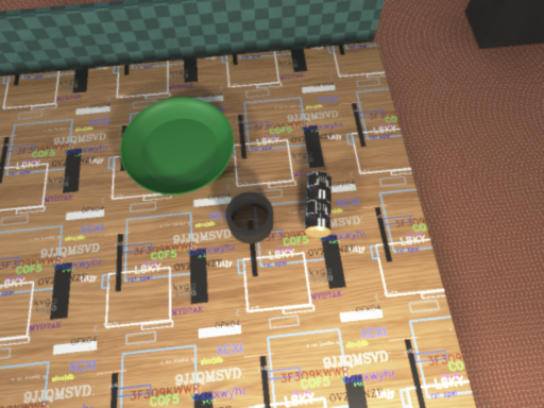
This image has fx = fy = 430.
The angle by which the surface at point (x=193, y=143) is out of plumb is 90°.
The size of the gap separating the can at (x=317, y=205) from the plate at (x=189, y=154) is 6.7 in.
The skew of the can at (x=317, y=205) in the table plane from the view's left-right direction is 86°.
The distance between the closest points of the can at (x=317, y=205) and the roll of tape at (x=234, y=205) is 2.6 in.
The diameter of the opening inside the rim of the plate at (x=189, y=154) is 9.7 in.
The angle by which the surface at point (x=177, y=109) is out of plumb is 56°.
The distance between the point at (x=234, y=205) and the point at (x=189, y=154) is 7.4 in.
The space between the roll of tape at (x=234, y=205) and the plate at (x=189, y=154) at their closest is 2.6 in.
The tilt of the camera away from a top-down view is 24°.
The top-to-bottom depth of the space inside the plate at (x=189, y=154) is 1.2 in.
